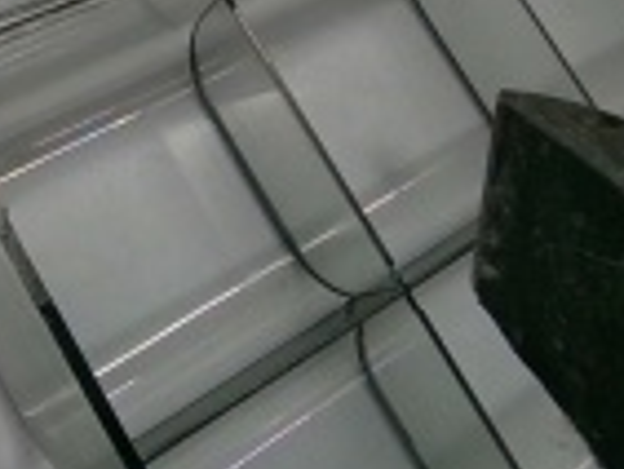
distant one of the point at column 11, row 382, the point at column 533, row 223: the point at column 11, row 382
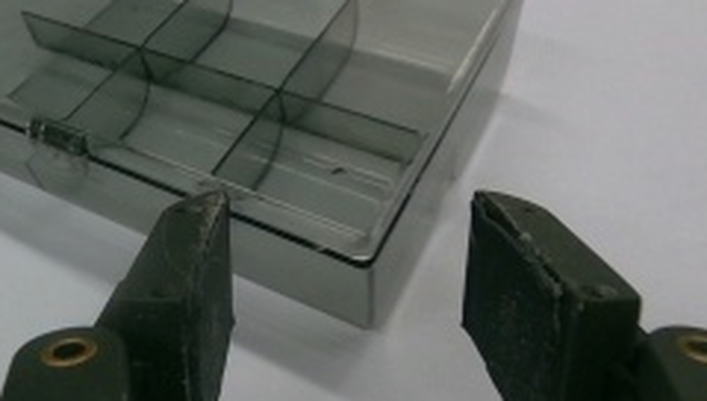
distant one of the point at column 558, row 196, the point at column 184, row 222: the point at column 558, row 196
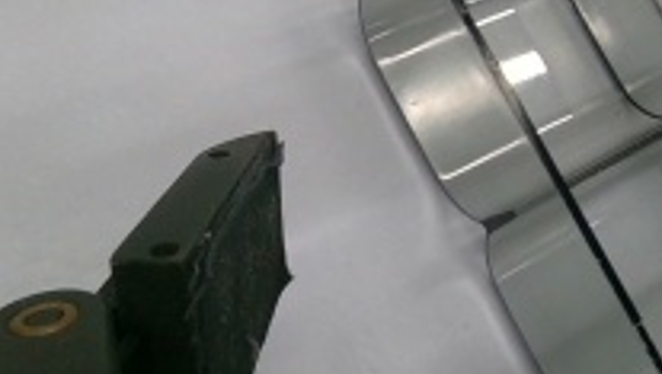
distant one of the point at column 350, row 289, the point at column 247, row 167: the point at column 350, row 289
